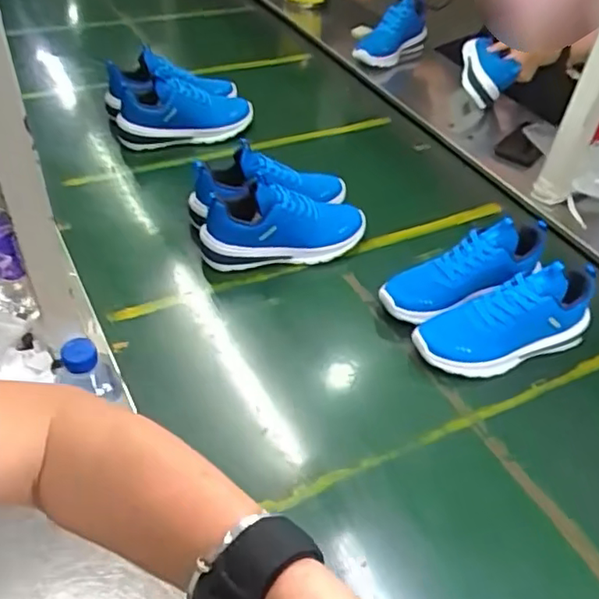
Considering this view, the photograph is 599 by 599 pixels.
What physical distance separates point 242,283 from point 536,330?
1.359 feet

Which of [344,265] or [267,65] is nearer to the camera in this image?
[344,265]

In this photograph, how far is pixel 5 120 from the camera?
0.494 m

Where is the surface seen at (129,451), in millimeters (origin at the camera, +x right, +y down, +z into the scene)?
(-81, 72, 285)

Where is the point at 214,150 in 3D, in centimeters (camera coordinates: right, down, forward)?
(-16.0, -28.3, 113.5)

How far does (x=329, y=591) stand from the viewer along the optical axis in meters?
0.243

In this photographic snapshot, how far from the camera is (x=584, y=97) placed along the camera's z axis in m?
0.898

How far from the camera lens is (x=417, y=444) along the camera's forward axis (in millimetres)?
724

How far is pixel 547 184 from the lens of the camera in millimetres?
1021

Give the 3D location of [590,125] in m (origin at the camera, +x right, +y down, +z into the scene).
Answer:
(0.457, -0.273, 0.939)

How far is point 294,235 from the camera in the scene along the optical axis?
0.890m

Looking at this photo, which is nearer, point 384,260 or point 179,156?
point 384,260

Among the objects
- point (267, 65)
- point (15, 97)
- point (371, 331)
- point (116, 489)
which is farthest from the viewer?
point (267, 65)

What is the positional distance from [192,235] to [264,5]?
0.752 meters

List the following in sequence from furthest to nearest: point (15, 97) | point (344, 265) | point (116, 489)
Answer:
point (344, 265) > point (15, 97) > point (116, 489)

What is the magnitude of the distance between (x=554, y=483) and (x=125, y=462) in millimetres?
743

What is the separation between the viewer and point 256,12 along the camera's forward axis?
1429mm

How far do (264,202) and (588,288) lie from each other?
45.5cm

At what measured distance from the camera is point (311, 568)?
250 millimetres

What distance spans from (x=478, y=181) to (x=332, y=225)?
16.39 inches

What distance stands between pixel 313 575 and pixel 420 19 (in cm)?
135.7

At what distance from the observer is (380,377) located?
0.834 m

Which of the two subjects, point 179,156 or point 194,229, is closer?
point 194,229
